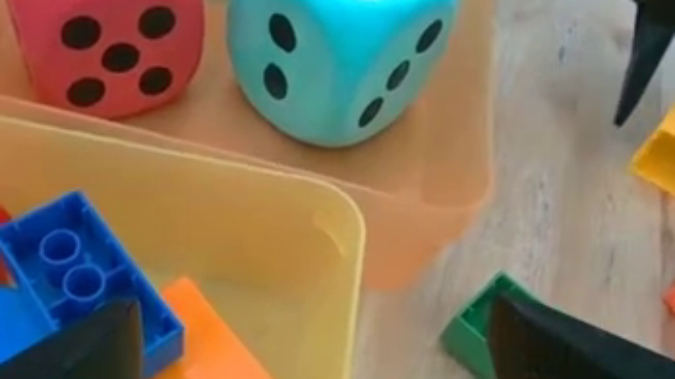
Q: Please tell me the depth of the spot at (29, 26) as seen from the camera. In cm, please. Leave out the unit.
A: 24.8
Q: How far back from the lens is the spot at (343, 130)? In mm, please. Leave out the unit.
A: 296
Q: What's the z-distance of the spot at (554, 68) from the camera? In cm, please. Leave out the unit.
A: 39.7
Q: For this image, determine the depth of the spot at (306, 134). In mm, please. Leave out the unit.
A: 301
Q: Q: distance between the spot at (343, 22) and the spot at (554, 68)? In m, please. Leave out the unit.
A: 0.189
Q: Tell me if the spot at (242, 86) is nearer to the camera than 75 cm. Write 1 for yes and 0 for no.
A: 1
